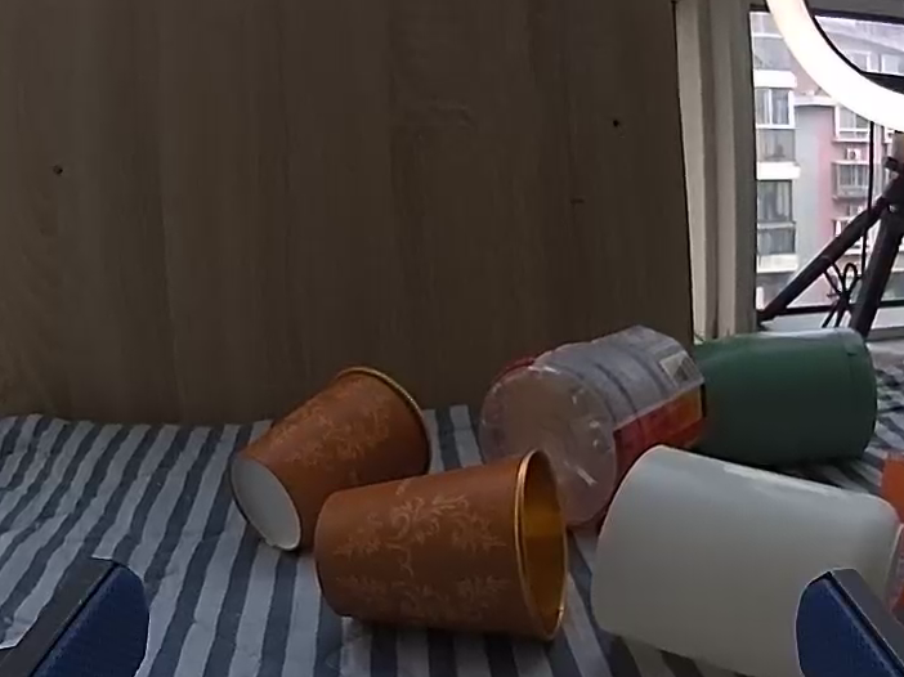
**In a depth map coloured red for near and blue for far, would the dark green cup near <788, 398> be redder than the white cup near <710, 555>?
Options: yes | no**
no

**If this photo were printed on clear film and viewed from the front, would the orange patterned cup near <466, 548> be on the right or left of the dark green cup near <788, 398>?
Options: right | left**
left

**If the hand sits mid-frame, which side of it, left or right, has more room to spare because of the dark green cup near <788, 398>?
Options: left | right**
left

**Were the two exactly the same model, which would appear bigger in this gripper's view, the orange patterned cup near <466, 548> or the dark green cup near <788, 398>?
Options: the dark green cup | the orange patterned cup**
the orange patterned cup

